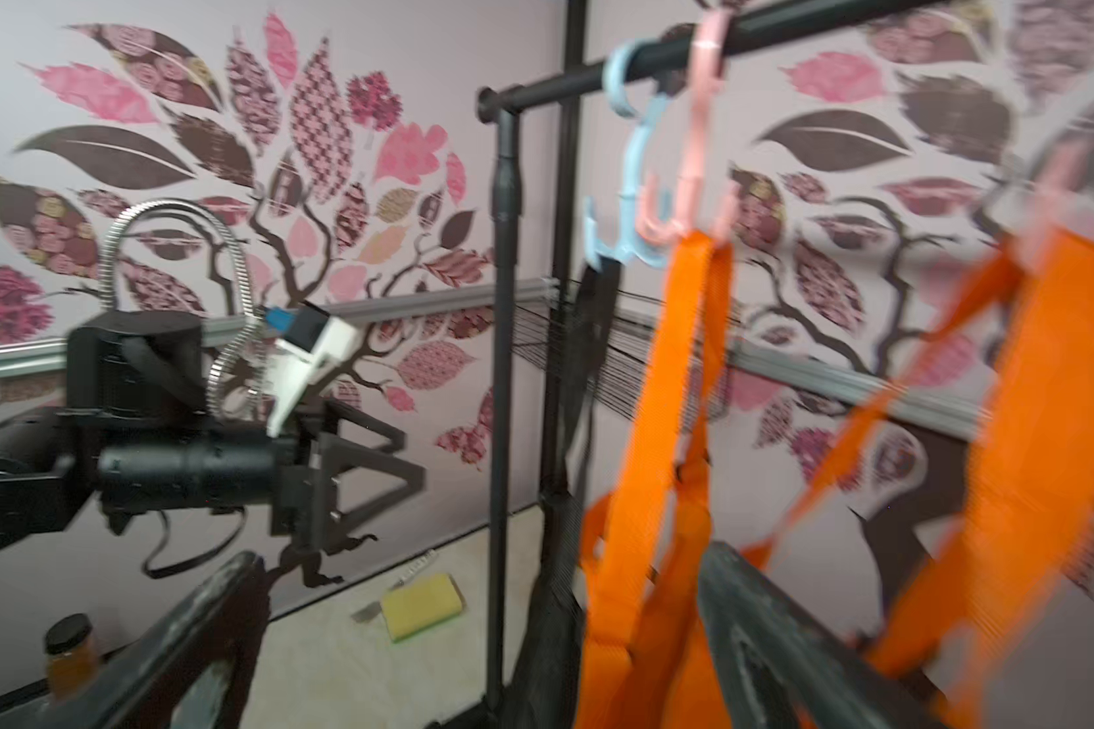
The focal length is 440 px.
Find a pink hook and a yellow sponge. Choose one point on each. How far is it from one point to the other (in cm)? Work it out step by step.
Pink hook: pixel (662, 232), depth ≈ 26.0 cm
Yellow sponge: pixel (425, 602), depth ≈ 71.2 cm
Offset in the image plane ≈ 51.0 cm
Depth offset = 71.2 − 26.0 = 45.2 cm
Total distance = √(offset in the image plane² + depth offset²) = √(51.0² + 45.2²) = 68.1 cm
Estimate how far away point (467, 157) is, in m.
0.77
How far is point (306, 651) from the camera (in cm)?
64.7
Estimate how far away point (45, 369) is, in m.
0.51
